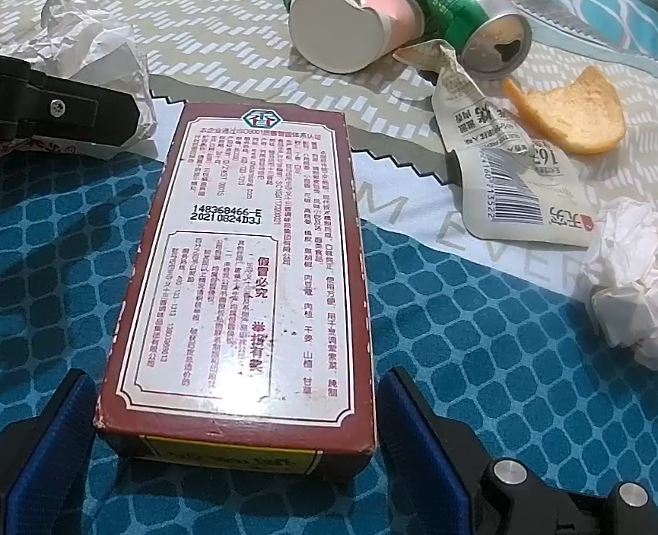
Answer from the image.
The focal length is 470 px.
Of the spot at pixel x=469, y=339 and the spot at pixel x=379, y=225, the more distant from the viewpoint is the spot at pixel x=379, y=225.
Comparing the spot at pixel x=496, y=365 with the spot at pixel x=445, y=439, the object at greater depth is the spot at pixel x=496, y=365.
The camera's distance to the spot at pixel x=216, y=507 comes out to 10.1 cm.
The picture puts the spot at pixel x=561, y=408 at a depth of 13.3 cm.
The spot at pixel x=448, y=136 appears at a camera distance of 20.8 cm.
